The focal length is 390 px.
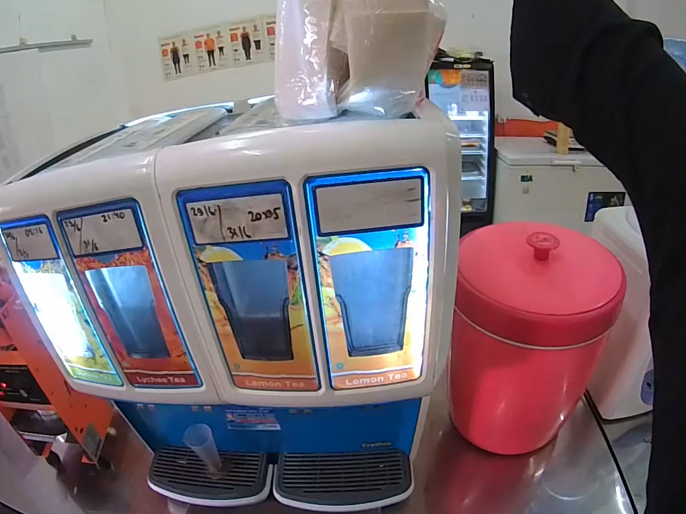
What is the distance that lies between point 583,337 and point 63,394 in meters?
0.993

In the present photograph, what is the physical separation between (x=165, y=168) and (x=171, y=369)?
26.3cm

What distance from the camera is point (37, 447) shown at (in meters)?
0.675

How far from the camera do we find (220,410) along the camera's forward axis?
0.649 m

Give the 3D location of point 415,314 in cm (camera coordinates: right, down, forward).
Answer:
(7.7, 6.2, 41.3)

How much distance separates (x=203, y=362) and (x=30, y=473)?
38.71 inches

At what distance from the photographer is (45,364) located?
588mm

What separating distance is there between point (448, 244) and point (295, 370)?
0.736 feet

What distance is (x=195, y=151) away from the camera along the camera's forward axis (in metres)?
0.340

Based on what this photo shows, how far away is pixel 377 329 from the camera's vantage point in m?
0.499

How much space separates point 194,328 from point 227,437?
0.371 meters

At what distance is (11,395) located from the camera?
1.881 feet

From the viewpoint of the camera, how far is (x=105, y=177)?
334mm

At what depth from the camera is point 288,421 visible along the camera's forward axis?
26.82 inches

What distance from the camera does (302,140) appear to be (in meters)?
0.336

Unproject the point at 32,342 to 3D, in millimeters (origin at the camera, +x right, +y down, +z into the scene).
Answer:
(-581, 166, 556)

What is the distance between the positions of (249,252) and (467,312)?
15.31 inches

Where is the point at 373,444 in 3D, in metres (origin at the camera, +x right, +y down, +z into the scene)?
(0.063, 0.359, 0.694)
